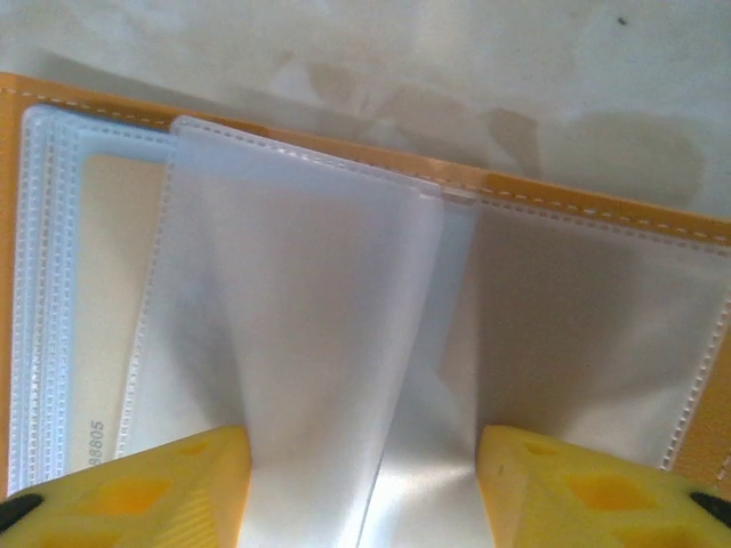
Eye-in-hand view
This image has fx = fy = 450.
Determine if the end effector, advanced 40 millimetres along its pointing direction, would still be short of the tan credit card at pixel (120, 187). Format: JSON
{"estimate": false}
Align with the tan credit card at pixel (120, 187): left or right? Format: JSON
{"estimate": "left"}
